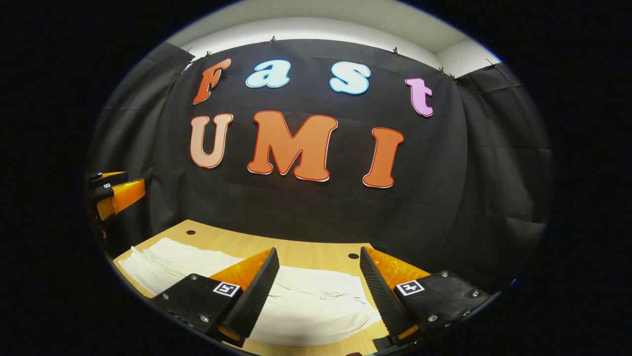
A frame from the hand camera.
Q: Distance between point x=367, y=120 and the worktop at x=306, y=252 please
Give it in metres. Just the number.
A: 0.710
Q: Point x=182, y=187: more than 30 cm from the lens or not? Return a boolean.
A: True
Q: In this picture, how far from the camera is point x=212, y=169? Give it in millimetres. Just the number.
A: 596
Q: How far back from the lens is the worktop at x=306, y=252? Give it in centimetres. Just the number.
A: 65.9
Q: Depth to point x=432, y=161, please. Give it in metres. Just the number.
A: 0.654
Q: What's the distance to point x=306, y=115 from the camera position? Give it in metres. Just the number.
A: 0.575
